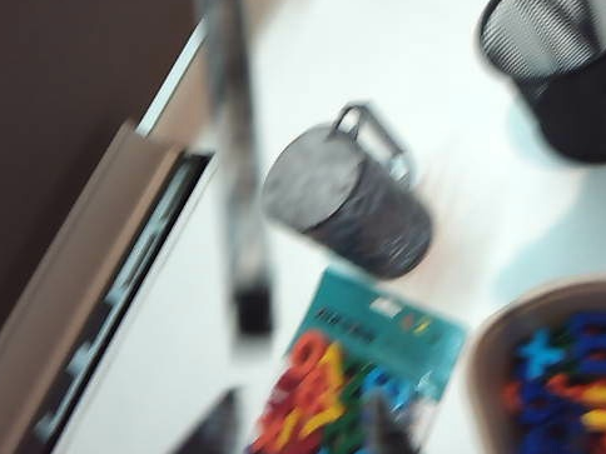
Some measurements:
The gap from the gripper tips to the mug at pixel (343, 198) is around 23.7 cm.
